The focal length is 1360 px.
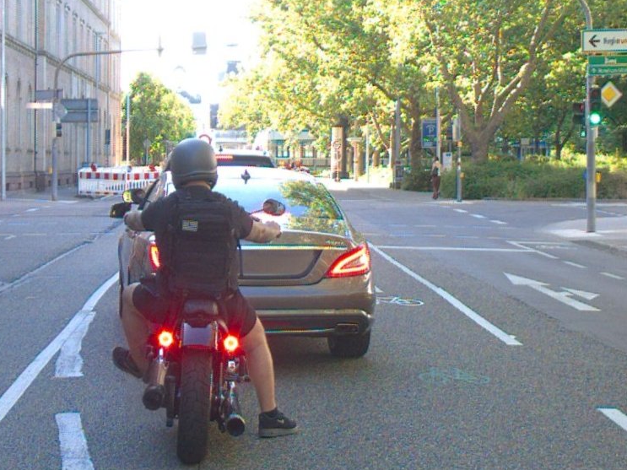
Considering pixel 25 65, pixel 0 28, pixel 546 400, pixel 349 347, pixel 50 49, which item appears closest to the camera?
pixel 546 400

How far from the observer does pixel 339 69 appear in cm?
7280

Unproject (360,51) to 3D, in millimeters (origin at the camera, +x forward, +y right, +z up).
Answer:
(69542, 2434, 8995)

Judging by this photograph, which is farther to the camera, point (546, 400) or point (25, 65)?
point (25, 65)

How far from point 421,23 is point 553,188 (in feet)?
27.4

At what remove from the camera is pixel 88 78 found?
76.8 meters

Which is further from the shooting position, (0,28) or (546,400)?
(0,28)

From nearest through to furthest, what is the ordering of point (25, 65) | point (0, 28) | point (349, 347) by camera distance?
1. point (349, 347)
2. point (0, 28)
3. point (25, 65)

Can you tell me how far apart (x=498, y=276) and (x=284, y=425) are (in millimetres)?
11365

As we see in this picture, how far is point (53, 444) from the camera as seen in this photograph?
7.44 metres

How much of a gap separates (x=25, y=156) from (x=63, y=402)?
49.2 meters

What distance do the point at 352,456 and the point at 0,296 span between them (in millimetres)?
9306

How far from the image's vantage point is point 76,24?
7213 centimetres

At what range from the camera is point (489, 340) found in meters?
11.8

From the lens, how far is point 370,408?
8583mm

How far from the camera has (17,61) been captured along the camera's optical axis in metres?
54.6

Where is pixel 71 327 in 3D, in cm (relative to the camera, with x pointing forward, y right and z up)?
(1257, -224, -82)

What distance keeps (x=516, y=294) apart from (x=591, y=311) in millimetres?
1748

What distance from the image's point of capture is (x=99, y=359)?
1065 centimetres

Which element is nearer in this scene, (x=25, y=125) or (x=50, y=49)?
(x=25, y=125)

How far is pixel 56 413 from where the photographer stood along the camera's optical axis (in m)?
8.39

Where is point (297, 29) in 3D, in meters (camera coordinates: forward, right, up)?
(76.03, -0.90, 10.95)

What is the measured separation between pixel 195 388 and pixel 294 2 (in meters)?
69.8
